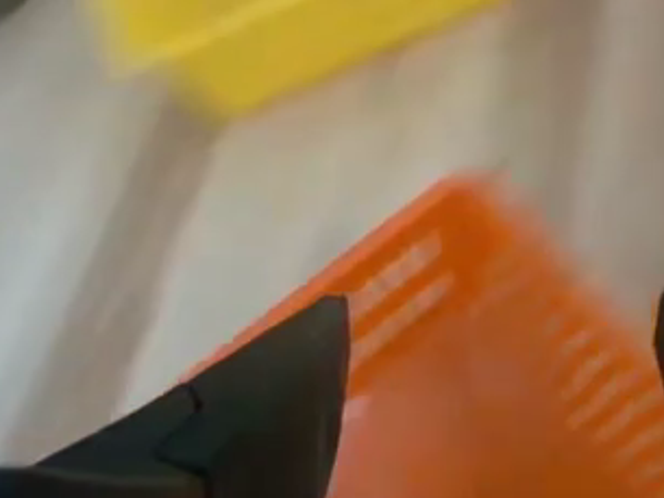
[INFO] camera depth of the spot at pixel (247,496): 6.9 cm
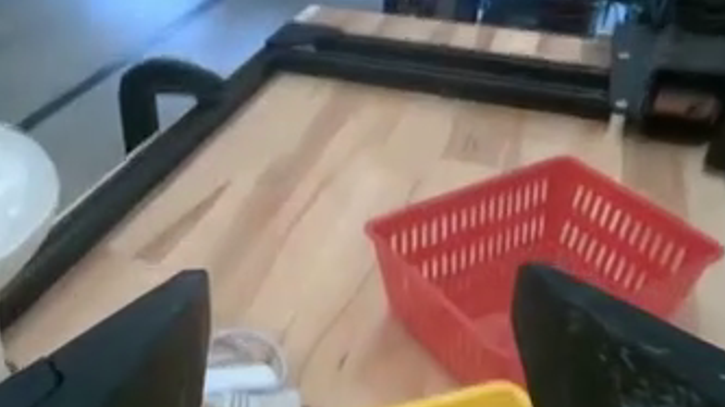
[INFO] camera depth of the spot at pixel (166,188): 50.7 cm
